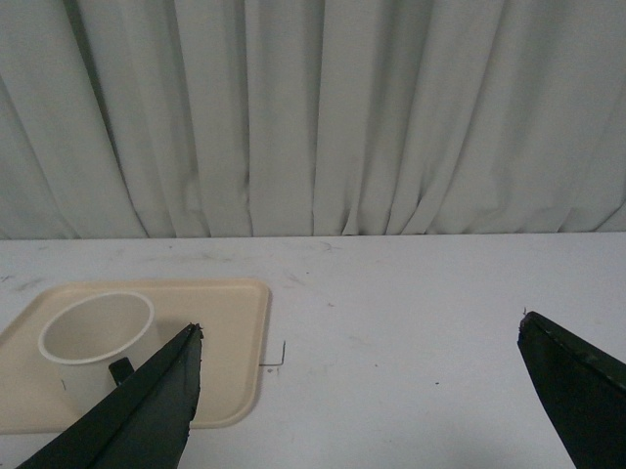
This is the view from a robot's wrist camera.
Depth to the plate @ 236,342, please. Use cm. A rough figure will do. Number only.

45

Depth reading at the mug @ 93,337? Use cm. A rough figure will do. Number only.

40

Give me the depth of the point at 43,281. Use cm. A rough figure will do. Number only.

56

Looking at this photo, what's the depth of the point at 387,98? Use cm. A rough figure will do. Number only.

53

